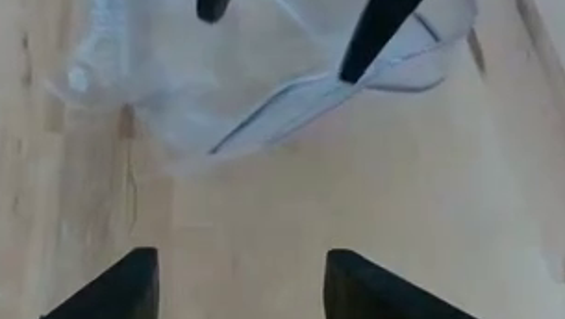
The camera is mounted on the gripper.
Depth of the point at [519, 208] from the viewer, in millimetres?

The camera sees the point at [519, 208] at a depth of 236 mm.

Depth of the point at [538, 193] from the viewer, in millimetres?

The camera sees the point at [538, 193] at a depth of 243 mm.

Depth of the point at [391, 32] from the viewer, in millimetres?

The camera sees the point at [391, 32] at a depth of 130 mm.

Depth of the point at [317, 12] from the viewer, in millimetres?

The camera sees the point at [317, 12] at a depth of 265 mm.

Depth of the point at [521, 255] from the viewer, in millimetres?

The camera sees the point at [521, 255] at a depth of 224 mm.

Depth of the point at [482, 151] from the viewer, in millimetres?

The camera sees the point at [482, 151] at a depth of 246 mm.

